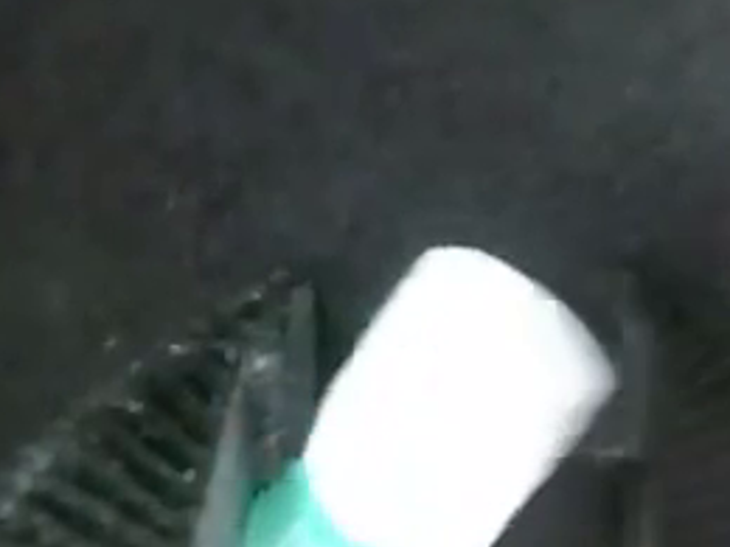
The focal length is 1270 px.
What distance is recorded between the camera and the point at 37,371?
0.420 feet

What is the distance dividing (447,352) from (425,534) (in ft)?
0.058

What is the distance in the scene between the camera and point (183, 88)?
0.375 feet

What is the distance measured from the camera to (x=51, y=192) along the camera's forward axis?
0.119 m

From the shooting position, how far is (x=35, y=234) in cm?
12.1

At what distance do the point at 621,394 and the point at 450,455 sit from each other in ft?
0.055

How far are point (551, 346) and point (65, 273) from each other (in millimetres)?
46

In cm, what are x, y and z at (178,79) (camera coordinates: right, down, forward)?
(-1.7, -1.7, 11.4)

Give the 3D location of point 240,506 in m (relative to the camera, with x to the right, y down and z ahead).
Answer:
(-0.011, 0.020, 0.114)

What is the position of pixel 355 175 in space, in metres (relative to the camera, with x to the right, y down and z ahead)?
(-0.001, -0.009, 0.117)

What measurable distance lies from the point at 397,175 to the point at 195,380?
0.084 ft

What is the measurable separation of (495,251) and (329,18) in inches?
1.07

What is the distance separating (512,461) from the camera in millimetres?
120

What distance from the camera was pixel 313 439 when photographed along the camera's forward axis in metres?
0.122

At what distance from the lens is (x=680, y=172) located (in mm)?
116

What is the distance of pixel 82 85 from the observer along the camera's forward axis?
0.376ft

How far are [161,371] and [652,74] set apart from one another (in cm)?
5.1

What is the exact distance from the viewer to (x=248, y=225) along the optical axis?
120mm
